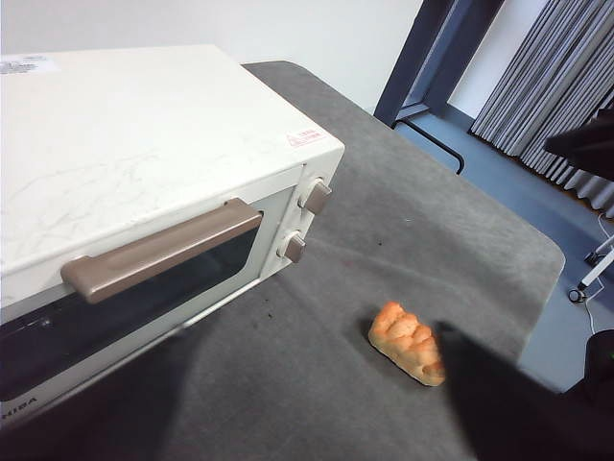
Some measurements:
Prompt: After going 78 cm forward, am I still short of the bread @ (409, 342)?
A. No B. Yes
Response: A. No

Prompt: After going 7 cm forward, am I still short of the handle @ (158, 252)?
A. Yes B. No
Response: A. Yes

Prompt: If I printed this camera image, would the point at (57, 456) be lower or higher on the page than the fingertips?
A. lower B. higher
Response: A. lower

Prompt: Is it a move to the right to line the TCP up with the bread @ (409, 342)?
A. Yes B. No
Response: A. Yes

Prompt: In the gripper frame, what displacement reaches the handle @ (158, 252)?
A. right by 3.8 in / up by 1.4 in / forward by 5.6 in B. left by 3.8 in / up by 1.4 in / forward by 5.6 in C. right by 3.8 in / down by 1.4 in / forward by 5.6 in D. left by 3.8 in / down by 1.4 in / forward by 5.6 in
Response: D. left by 3.8 in / down by 1.4 in / forward by 5.6 in

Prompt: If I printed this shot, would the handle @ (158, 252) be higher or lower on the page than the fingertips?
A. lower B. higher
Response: B. higher

